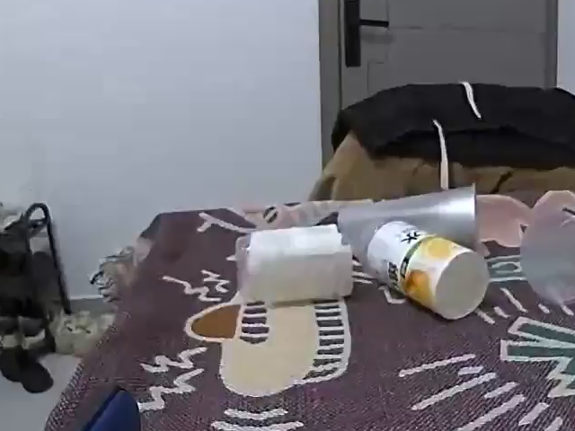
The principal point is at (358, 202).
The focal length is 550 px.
What translation vector, in mm, points from the camera to the white roll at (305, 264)? Axes: x right, y down, z forward.
Answer:
(-55, 35, 493)
Taking the camera as the origin, where is the frosted plastic cup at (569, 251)? Express it as x, y, z in mm along x right, y down, z forward.
Answer:
(185, 25, 485)
